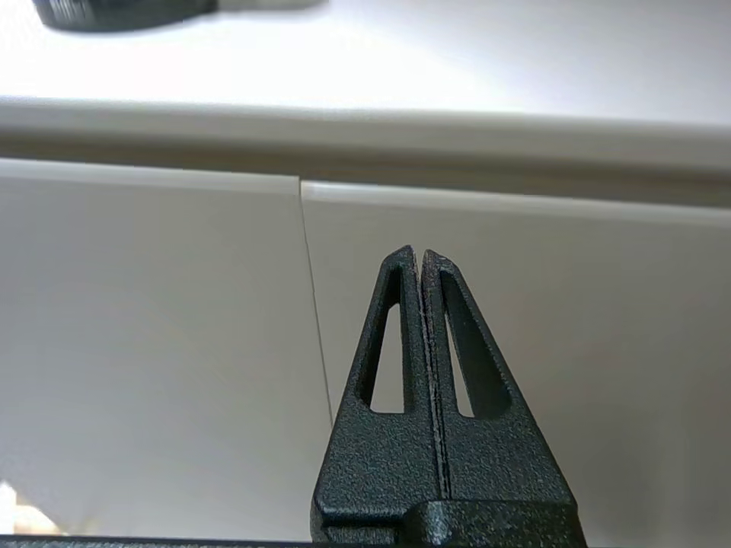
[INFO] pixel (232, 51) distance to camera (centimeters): 34.3
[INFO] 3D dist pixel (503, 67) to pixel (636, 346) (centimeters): 22.2
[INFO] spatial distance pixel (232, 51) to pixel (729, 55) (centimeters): 33.0
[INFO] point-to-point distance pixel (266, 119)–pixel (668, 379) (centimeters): 35.2
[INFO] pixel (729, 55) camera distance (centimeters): 31.5
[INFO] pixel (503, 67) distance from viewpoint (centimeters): 30.5
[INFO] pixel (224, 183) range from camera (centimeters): 31.9
